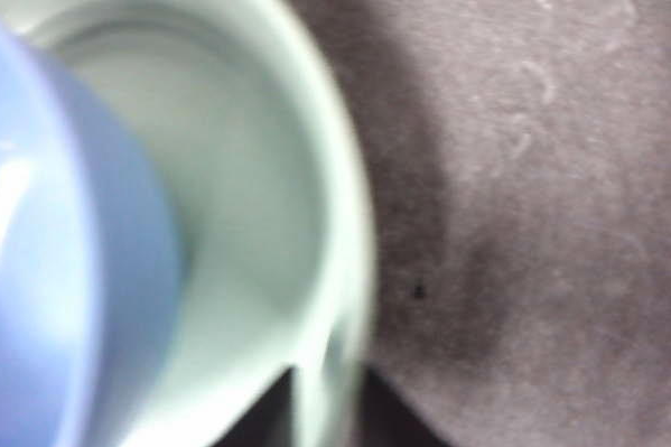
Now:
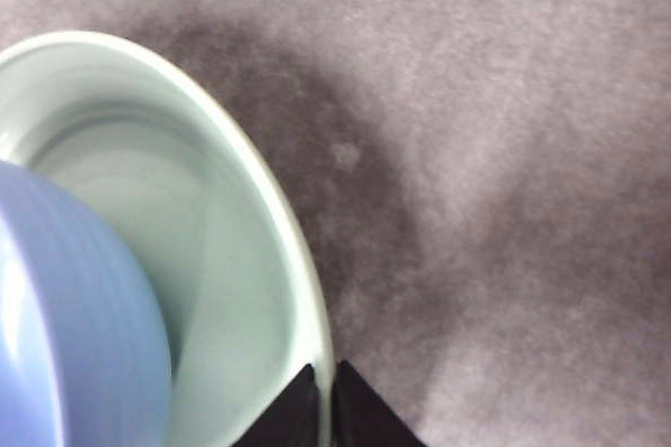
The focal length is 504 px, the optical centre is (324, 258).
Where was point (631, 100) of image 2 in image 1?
out of view
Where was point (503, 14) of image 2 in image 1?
out of view
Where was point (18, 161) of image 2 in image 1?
out of view
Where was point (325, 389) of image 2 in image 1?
moved
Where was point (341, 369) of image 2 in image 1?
on the gripper
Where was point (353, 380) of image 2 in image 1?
on the gripper
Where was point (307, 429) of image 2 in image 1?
on the gripper
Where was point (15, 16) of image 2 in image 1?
out of view
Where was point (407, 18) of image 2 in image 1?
out of view
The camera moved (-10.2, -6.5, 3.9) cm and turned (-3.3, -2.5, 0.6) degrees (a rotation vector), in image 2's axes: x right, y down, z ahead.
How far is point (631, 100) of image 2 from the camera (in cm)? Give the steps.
Match in image 1: out of view, so can't triangulate
Depth by eye ≈ 11.3 cm
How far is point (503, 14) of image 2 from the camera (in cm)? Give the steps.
Match in image 1: out of view, so can't triangulate
Depth by eye ≈ 12.3 cm
